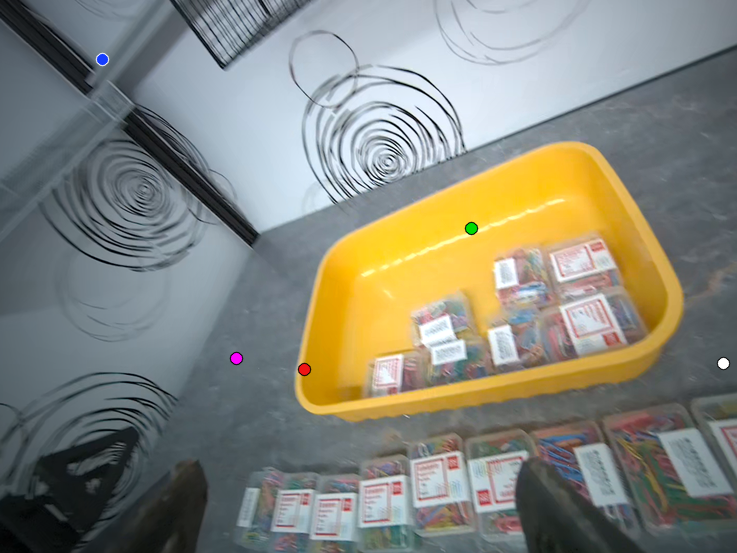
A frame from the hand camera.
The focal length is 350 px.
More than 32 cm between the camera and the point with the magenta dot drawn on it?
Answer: Yes.
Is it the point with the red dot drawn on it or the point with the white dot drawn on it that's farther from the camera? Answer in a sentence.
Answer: Of the point with the red dot drawn on it and the point with the white dot drawn on it, the more distant from the viewpoint is the point with the red dot drawn on it.
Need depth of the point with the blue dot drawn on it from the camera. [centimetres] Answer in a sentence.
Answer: The point with the blue dot drawn on it is at a depth of 61.0 cm.
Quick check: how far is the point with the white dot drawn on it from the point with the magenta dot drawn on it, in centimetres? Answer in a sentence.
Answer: The point with the white dot drawn on it and the point with the magenta dot drawn on it are 62.0 cm apart.
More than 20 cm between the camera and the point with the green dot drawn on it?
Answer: Yes.
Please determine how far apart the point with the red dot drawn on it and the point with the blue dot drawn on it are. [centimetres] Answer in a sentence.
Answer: A straight line from the point with the red dot drawn on it to the point with the blue dot drawn on it would be 64.1 cm long.
